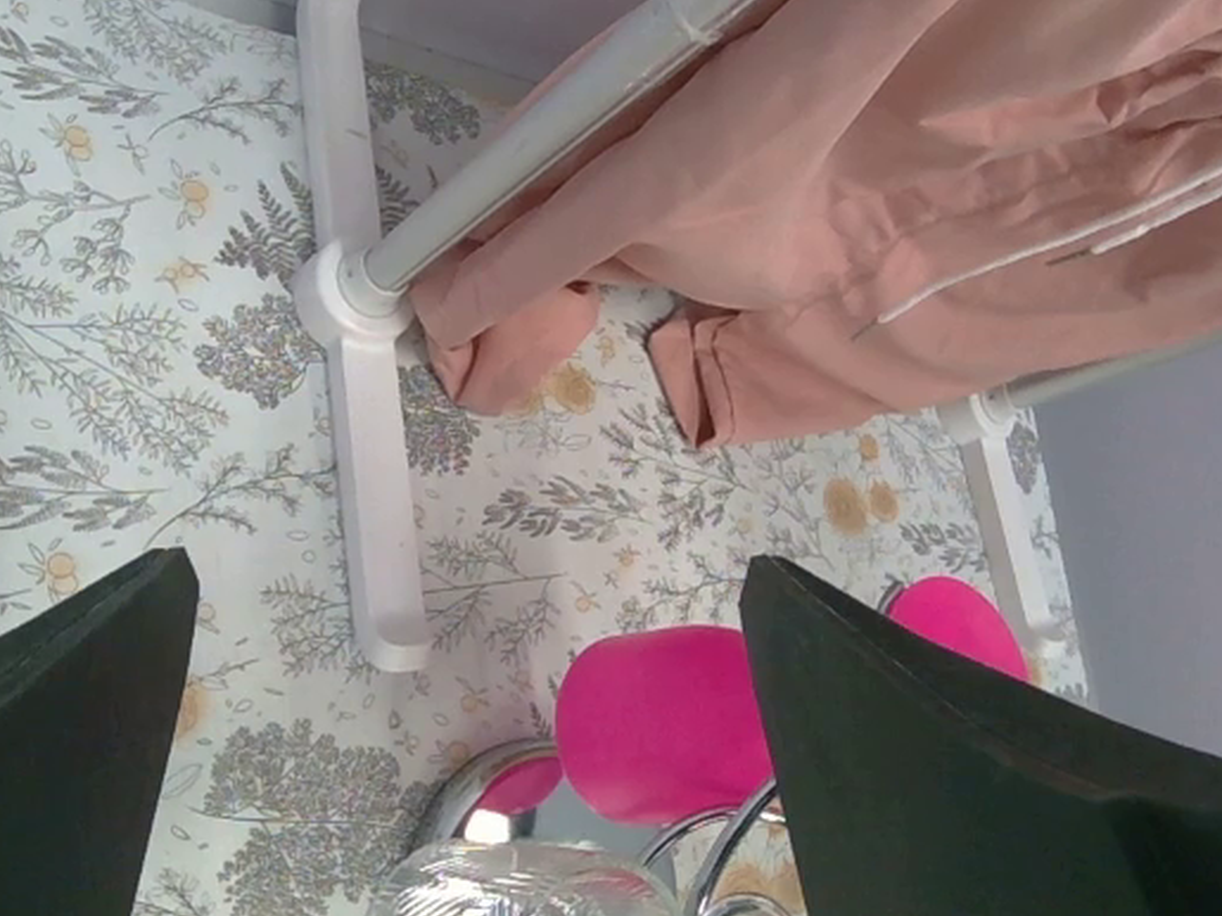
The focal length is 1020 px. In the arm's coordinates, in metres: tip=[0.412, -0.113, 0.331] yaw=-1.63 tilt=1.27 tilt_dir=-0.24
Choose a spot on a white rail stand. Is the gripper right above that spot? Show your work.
White rail stand: pixel (352, 314)
Spot straight below the gripper: (75, 723)
Error right in the picture ≈ 0.097 m
Error up in the picture ≈ 0.194 m
Picture right, in the arm's axes = (cos(yaw), sin(yaw)) = (cos(-1.63), sin(-1.63)) = (-0.059, -0.998)
Picture up, in the arm's axes = (-sin(yaw), cos(yaw)) = (0.998, -0.059)
Move = error right × picture right + error up × picture up = 0.097 × (-0.059, -0.998) + 0.194 × (0.998, -0.059) = (0.188, -0.108) m
Target = tip + move = (0.412, -0.113) + (0.188, -0.108) = (0.600, -0.221) m
Length of the move = √(0.188² + (-0.108)²) = 0.217 m
Lined up (within 0.02 m)? 0.217 ≥ 0.02, so no
